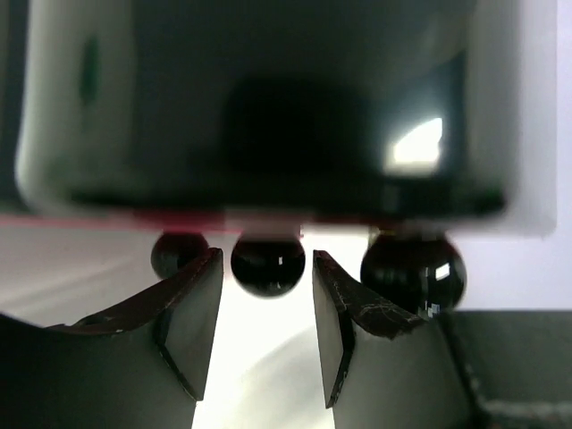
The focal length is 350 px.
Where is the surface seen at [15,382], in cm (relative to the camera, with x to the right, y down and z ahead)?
(-3.0, 1.9, 4.0)

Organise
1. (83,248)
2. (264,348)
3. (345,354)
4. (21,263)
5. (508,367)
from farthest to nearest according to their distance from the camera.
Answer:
(264,348) > (83,248) > (21,263) > (345,354) > (508,367)

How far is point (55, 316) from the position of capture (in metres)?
0.165

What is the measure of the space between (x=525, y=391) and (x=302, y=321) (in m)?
0.303

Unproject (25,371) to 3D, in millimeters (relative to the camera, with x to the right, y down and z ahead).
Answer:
(-30, 18, 41)

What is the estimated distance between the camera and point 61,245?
16.8 cm

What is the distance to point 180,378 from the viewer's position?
9.1 cm

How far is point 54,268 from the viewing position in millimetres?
166

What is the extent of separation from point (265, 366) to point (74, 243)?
178 mm

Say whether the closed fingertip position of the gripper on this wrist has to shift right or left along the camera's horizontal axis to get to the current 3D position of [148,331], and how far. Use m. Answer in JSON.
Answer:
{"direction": "left", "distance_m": 0.021}

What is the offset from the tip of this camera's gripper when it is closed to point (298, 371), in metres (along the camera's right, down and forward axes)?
(0.022, 0.122, 0.166)

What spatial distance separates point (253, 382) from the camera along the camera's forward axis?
271mm

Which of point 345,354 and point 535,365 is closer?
point 535,365

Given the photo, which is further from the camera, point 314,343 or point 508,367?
point 314,343

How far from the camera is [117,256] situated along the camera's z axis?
0.190 m

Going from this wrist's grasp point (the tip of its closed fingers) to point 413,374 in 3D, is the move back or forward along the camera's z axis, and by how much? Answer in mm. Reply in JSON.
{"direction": "back", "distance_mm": 103}

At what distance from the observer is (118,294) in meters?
0.189

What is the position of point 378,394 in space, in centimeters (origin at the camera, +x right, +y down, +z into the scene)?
(1.7, 3.1, 6.0)

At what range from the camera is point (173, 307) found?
8.5 centimetres

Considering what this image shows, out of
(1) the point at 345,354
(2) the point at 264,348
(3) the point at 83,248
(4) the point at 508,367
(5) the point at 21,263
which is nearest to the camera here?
(4) the point at 508,367

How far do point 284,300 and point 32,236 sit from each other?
19.6 cm

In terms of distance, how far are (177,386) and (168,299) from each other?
0.022 meters

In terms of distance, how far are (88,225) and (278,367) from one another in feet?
0.638

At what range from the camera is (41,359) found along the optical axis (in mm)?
44

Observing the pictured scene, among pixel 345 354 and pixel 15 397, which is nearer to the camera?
pixel 15 397

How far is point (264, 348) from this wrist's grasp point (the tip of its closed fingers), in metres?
0.159

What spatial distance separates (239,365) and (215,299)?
14.5 cm
